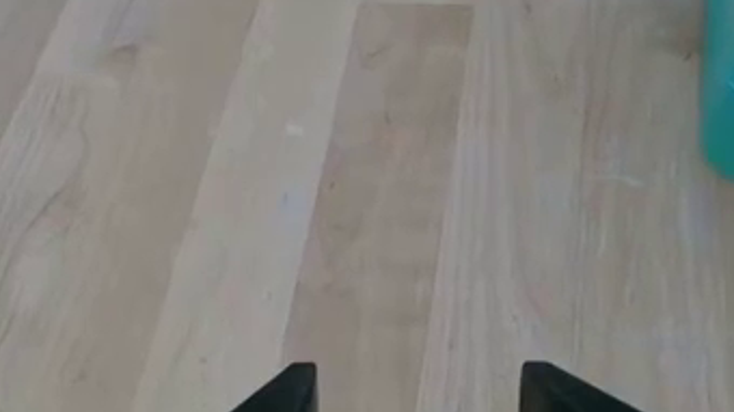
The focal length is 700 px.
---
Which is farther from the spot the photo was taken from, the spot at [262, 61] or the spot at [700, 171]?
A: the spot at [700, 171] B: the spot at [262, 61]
B
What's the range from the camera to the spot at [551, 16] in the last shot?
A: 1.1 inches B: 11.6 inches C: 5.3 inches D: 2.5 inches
B
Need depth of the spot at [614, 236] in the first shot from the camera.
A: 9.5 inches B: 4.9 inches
A
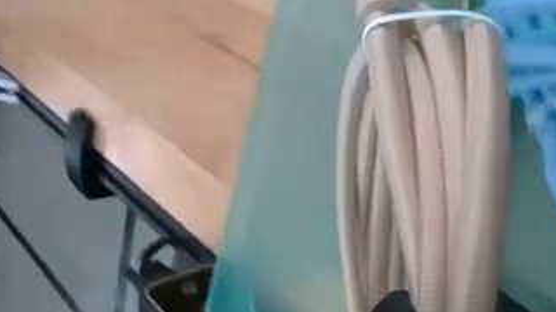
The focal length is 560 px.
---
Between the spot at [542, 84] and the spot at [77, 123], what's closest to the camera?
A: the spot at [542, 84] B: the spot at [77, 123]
A
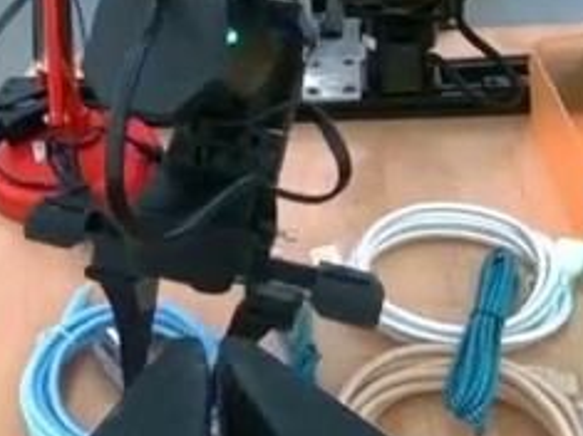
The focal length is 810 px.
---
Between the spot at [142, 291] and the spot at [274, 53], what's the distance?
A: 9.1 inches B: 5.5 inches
B
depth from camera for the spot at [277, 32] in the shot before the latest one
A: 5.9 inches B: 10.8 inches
B
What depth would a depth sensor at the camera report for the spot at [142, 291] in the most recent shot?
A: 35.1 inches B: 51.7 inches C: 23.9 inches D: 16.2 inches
D
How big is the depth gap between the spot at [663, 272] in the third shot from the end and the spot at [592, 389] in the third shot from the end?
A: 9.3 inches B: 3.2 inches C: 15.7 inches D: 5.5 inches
D
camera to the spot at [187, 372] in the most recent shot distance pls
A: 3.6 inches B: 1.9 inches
A
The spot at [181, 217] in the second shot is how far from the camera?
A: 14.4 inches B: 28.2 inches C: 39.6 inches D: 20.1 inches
A
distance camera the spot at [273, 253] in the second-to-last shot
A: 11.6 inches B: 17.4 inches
A
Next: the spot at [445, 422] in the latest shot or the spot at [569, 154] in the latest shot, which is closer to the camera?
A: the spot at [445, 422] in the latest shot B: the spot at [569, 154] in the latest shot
A
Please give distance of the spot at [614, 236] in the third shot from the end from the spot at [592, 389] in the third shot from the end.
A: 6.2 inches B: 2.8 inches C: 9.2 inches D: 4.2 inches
A
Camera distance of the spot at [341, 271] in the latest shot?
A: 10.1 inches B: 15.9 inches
B
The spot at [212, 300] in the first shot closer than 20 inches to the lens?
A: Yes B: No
A
